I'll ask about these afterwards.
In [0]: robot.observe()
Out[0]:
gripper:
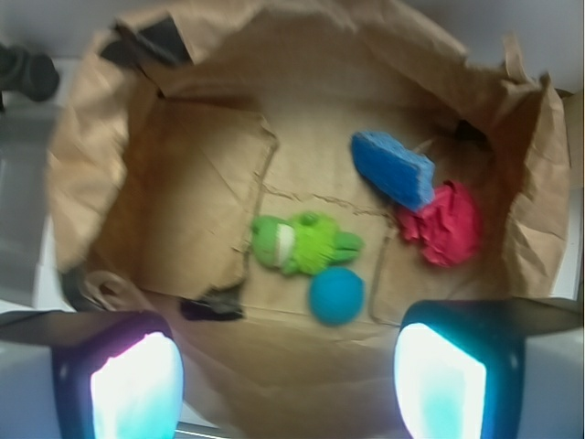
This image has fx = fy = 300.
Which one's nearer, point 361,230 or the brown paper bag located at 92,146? The brown paper bag located at 92,146
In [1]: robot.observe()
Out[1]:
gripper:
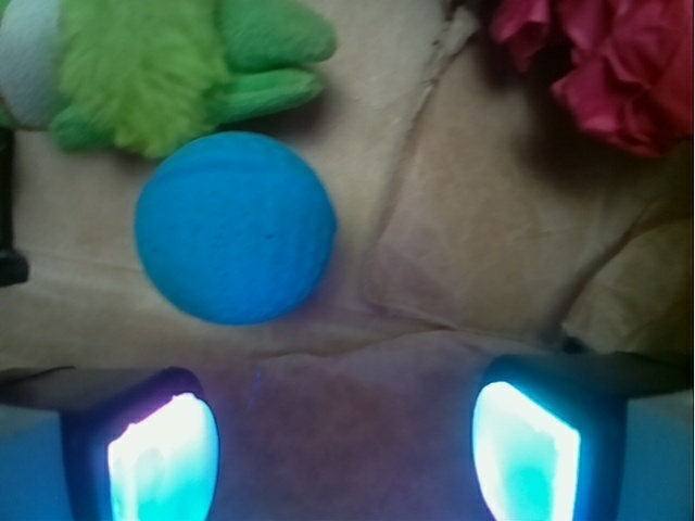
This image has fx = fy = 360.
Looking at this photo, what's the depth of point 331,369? 9.8 centimeters
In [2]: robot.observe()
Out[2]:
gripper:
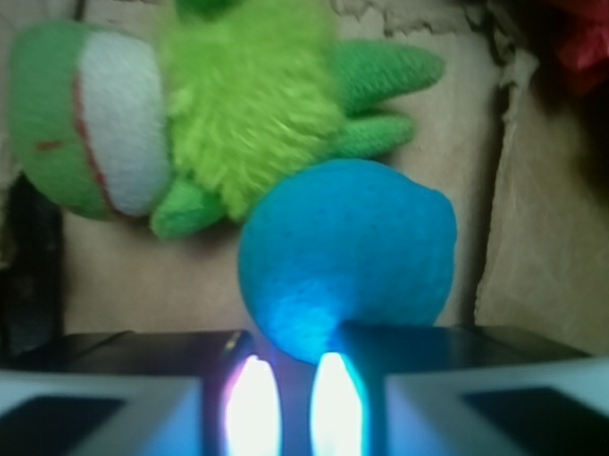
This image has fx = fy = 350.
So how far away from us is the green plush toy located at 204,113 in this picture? 5.7 centimeters
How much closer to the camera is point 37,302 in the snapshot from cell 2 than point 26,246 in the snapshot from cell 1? 2.3 centimeters
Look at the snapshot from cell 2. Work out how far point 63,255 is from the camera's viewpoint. 7.9 centimeters
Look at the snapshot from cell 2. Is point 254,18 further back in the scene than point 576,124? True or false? False
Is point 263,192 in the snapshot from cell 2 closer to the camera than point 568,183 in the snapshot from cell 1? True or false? True
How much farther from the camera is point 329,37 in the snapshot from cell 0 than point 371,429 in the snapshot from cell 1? 7.3 centimeters
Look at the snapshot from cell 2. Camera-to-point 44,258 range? 7.4 centimeters
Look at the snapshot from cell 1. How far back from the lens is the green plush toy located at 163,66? 6.2 centimeters
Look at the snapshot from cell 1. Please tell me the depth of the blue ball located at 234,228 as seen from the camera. 6.5 centimeters
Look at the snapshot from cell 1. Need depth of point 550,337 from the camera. 9.5 centimeters
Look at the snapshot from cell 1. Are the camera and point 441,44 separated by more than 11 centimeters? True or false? False
